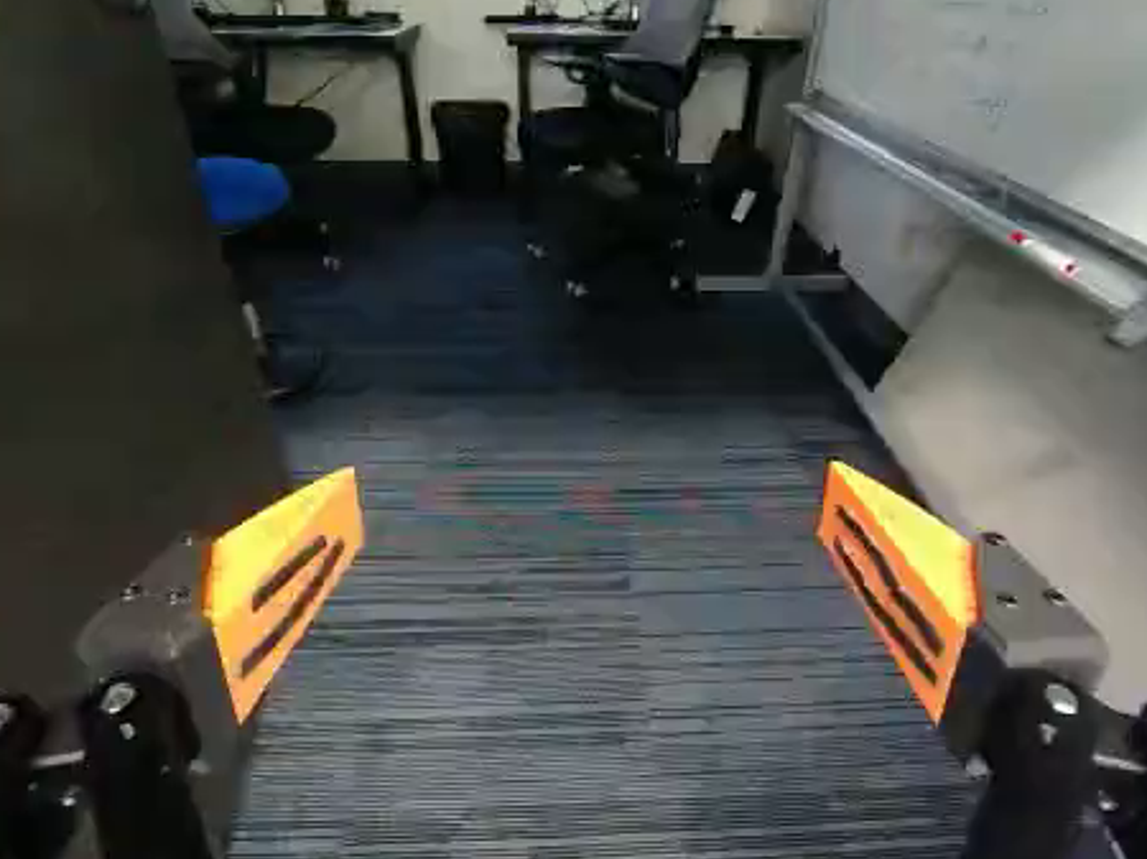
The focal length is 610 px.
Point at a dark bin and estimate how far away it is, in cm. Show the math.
Pixel: (470, 128)
Endpoints: (439, 147), (503, 147)
Size in the image = 503 − 439 = 64 px
Real size ≈ 30.5 cm
Depth = focal length × real size / size in the image = 610 × 30.5 / 64 = 290.7 cm
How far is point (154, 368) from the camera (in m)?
0.704
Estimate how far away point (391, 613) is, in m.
1.094
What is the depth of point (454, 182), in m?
3.025
